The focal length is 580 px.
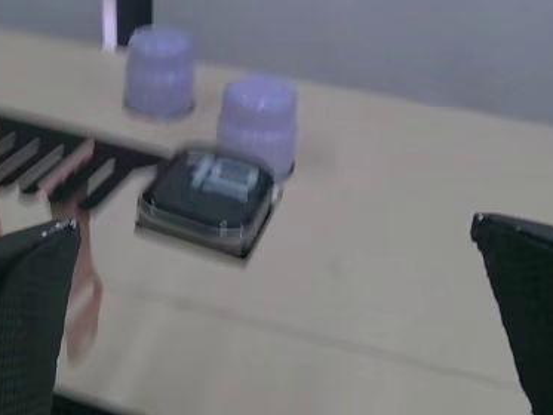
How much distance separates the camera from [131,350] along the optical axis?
32.7cm

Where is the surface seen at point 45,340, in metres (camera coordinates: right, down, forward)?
(-0.034, 0.020, 0.084)

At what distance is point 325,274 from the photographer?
398mm

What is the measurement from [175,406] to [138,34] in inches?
14.91

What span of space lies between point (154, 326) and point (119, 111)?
10.88 inches

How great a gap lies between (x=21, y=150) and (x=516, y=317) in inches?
6.02

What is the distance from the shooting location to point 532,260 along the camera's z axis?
9.0 centimetres

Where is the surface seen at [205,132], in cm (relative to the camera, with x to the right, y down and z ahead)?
(-6.6, -6.9, 53.6)

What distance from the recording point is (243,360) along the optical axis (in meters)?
0.332

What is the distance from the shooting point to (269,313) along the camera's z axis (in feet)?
1.195

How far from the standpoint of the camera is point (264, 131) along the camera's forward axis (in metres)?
0.483

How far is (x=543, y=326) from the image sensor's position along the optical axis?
0.089 m

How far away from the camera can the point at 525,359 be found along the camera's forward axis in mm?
95

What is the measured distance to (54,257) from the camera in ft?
0.289

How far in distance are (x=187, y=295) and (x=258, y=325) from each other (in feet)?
0.160

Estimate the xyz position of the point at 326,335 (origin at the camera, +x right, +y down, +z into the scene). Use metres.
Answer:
(0.029, 0.076, 0.355)
